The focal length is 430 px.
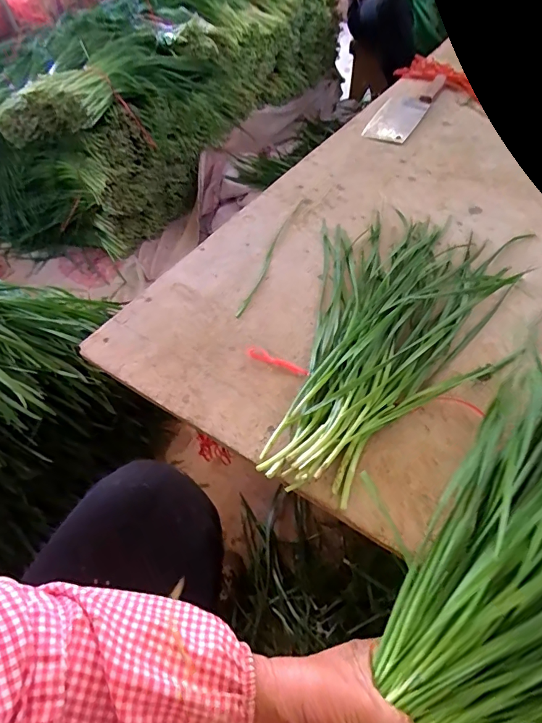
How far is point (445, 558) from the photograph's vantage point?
0.326m

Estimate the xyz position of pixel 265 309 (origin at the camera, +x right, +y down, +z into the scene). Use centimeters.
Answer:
(-0.7, -6.7, 55.0)

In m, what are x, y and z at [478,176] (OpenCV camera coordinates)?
(0.341, -0.304, 0.708)

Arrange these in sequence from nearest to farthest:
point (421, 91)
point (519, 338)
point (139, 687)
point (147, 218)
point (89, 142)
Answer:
1. point (139, 687)
2. point (519, 338)
3. point (421, 91)
4. point (89, 142)
5. point (147, 218)

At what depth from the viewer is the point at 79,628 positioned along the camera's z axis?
27.2cm

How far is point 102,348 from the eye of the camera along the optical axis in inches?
20.82

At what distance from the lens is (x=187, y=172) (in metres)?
1.246

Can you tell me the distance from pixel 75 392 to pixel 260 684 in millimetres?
498

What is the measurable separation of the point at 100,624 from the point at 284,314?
0.376 meters

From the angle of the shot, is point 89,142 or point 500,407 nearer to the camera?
point 500,407

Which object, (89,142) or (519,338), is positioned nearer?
(519,338)

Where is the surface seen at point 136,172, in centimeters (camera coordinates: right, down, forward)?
(-35.0, -49.1, 111.8)

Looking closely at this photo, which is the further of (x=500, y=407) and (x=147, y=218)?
(x=147, y=218)

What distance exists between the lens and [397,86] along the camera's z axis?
3.022 ft

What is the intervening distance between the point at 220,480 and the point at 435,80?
0.931 meters

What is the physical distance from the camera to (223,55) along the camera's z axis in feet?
3.775

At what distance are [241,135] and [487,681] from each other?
4.478ft

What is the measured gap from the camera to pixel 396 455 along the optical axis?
42.3cm

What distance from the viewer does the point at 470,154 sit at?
74.2 centimetres

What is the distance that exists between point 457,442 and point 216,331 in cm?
29.6

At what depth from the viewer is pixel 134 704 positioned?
25.3 cm

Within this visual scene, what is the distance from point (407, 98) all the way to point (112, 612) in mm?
1000

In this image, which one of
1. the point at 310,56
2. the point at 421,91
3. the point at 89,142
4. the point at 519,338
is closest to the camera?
the point at 519,338
